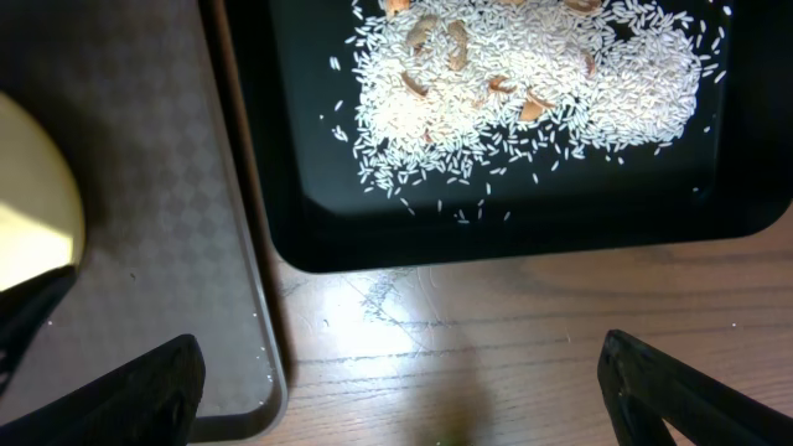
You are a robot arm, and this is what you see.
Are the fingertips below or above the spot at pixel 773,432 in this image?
The fingertips appear above the spot at pixel 773,432 in the image.

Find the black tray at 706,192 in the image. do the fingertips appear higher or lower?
The fingertips are lower in the image.

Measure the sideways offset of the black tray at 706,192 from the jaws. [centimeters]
It comes to 18.8 centimeters right.

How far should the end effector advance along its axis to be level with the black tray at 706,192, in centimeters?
The black tray at 706,192 is 15.4 centimeters ahead.

